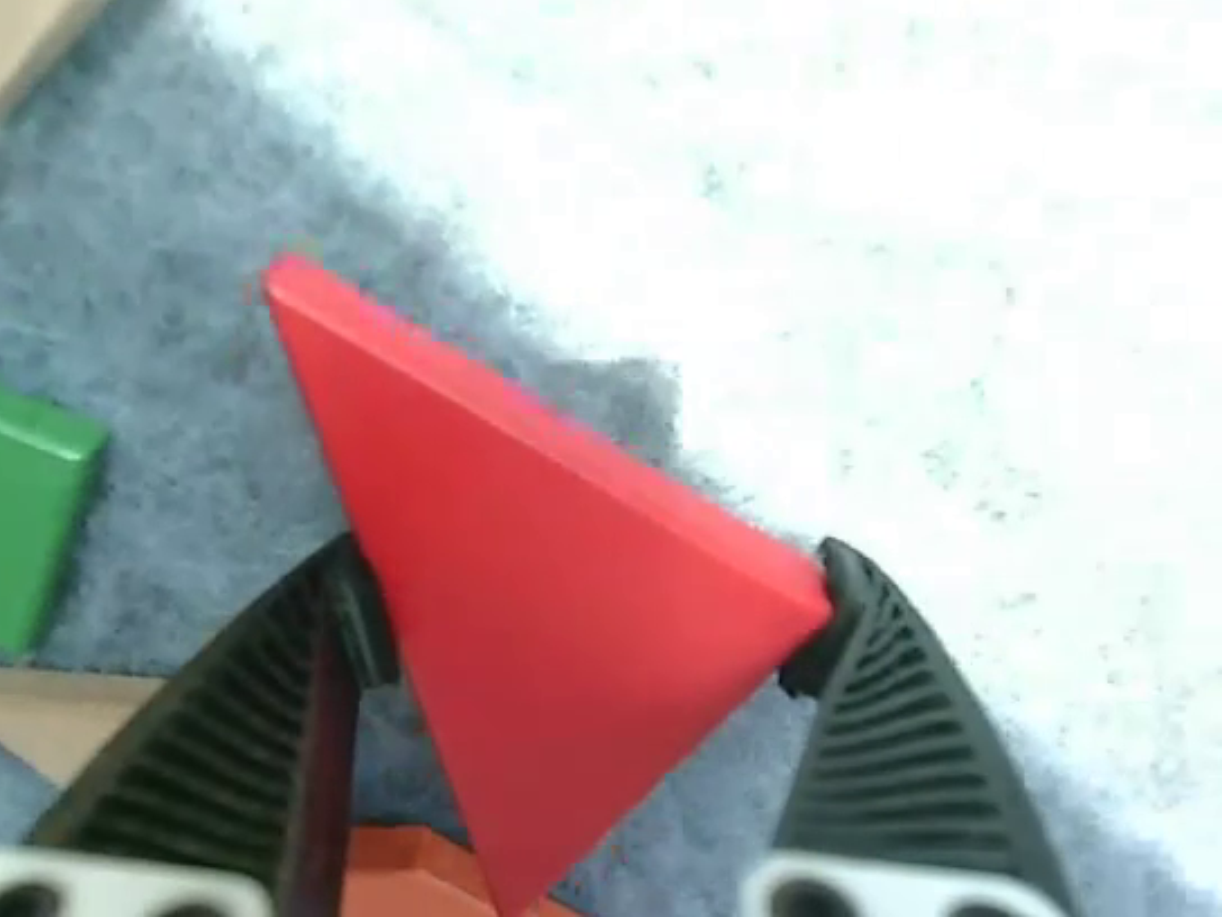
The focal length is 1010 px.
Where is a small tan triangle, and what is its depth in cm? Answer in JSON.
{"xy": [50, 715], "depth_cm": 14.2}
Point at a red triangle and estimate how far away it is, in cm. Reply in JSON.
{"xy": [585, 612], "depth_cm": 11.3}
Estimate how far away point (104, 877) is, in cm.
7.0
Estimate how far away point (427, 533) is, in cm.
11.3
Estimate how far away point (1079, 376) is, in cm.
12.8
